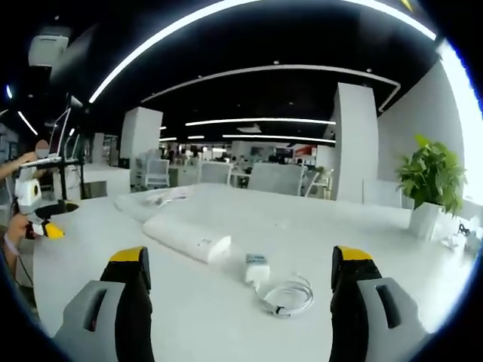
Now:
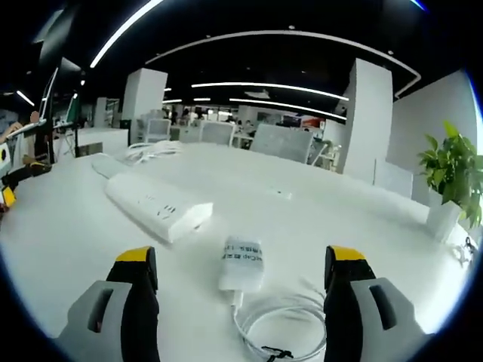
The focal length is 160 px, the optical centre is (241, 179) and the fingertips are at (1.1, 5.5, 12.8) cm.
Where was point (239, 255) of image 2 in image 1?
[254, 260]
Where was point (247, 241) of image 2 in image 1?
[258, 254]
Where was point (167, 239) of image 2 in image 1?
[207, 260]
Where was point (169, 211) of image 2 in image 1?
[206, 243]
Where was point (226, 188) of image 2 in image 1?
[236, 224]
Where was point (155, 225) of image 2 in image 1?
[196, 252]
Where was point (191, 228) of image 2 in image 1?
[220, 252]
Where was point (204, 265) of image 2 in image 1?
[233, 272]
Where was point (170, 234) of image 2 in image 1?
[208, 257]
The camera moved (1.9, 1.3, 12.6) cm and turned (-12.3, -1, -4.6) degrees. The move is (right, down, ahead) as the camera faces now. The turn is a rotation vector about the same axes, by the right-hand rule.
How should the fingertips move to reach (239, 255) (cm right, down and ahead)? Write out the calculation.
In image 1: (254, 260)
Lens distortion: too large to triangulate
Estimated depth ~ 12.0 cm
Right of the camera ~ -0.2 cm
Down from the camera ~ 6.2 cm
Offset = (right, down, depth) - fingertips = (-0.2, 6.2, 12.0) - (1.1, 5.5, 12.8) = (-1.3, 0.7, -0.8) cm
Between the fingers? yes
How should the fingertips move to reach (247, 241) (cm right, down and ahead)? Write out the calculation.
In image 1: (258, 254)
Lens distortion: too large to triangulate
Estimated depth ~ 13.8 cm
Right of the camera ~ 0.5 cm
Down from the camera ~ 5.7 cm
Offset = (right, down, depth) - fingertips = (0.5, 5.7, 13.8) - (1.1, 5.5, 12.8) = (-0.6, 0.2, 1.0) cm
Between the fingers? maybe
